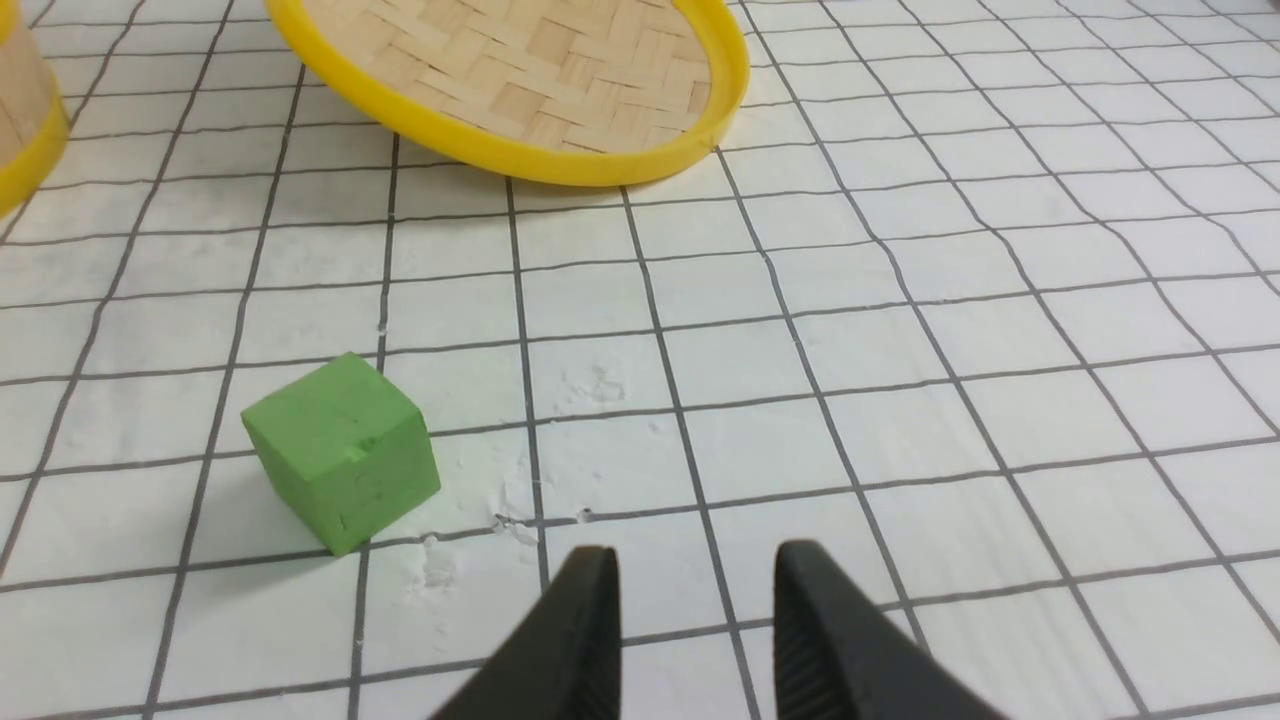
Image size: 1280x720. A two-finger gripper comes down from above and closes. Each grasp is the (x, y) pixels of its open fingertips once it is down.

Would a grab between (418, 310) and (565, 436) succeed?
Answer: No

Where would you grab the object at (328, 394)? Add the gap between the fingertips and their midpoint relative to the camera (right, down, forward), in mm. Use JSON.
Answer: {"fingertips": [[277, 565], [422, 403]], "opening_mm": 65, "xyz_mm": [-86, 29, 257]}

